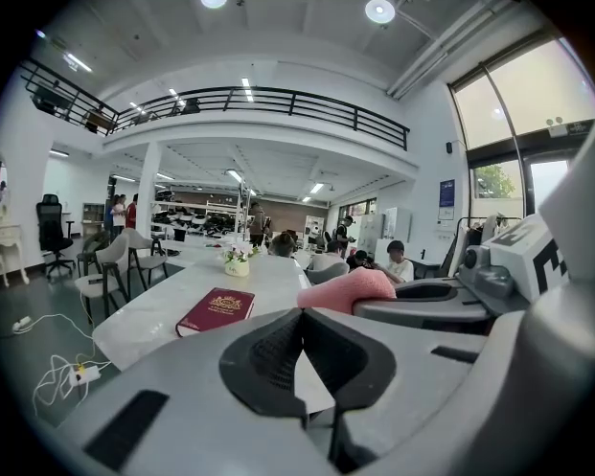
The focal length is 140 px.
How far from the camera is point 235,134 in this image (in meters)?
2.04

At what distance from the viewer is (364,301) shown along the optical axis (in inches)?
4.55

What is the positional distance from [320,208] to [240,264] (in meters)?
4.75

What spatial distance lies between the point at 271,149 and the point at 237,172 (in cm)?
128.9

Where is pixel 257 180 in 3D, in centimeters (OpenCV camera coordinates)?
(-138.5, -198.0, 469.2)

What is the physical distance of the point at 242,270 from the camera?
0.73 metres

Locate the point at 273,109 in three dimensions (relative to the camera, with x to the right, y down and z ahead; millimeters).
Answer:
(-466, -2471, 2223)

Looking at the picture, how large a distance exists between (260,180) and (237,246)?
4.68 metres

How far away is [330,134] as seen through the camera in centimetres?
213.8

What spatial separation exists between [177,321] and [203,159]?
4.67 meters

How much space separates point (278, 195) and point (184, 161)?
346.5 centimetres

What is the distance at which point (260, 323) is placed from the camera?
83 millimetres

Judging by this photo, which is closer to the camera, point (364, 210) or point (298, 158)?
point (298, 158)

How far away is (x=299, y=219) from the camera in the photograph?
5.11m

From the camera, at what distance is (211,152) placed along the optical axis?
3.12 m

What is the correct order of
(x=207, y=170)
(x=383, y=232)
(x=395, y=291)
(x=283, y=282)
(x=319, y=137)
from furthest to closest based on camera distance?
1. (x=207, y=170)
2. (x=383, y=232)
3. (x=319, y=137)
4. (x=283, y=282)
5. (x=395, y=291)

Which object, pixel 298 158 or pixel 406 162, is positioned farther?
pixel 298 158

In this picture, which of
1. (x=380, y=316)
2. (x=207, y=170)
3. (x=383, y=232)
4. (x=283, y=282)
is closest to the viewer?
(x=380, y=316)

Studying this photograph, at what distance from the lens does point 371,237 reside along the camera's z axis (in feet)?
10.61

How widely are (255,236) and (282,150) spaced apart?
207.0 centimetres

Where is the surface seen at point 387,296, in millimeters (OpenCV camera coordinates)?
(80, 52, 112)

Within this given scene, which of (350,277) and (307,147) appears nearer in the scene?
(350,277)

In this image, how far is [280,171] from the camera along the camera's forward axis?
416.4cm
